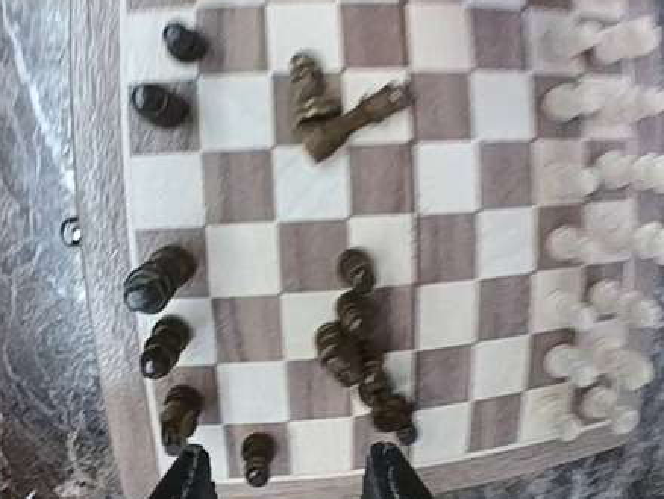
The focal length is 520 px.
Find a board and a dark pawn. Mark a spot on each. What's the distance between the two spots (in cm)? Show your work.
Board: at (438, 188), depth ≈ 21.6 cm
Dark pawn: at (152, 285), depth ≈ 16.3 cm
Gap in the image plane ≈ 11.3 cm
Depth gap = 21.6 - 16.3 = 5.3 cm
Total distance = √(gap in the image plane² + depth gap²) = √(11.3² + 5.3²) = 12.5 cm
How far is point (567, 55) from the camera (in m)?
0.21
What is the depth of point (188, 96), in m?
0.21
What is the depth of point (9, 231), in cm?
23.2
